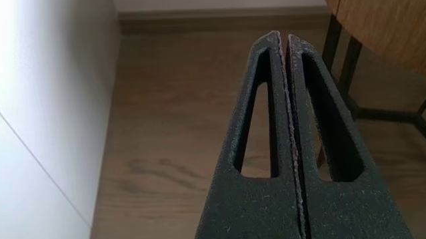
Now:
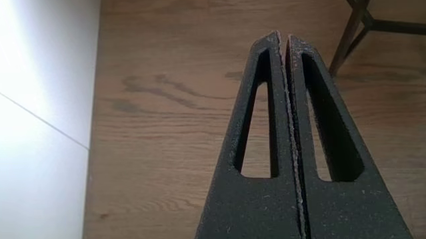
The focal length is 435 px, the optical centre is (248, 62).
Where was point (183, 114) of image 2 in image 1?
[183, 195]
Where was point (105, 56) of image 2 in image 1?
[112, 140]
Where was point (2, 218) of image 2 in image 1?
out of view
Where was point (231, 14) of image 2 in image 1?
[230, 104]
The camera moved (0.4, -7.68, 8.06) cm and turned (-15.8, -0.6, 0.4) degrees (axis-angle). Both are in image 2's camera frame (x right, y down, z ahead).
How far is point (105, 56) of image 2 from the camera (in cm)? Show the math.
Match in image 1: (112, 140)
Lens distortion: small
Corrected for the turn = (112, 140) rotated by (15.8, 0.6, -0.4) degrees = (119, 20)
Shift in y = 20 - 56 = -36 px
Pixels from centre = 20 - 62 = -42 px
Depth = (focal length * move down - pixels from centre * move ahead) / shift = (435 * (-7.68) - (-42) * 8.06) / (-36) = (-3340.8 - (-338.52)) / (-36) = -3002.28 / (-36) = 83.4 cm
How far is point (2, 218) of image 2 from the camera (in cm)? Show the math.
Match in image 1: out of view, so can't triangulate
Estimated depth ~ 47.4 cm
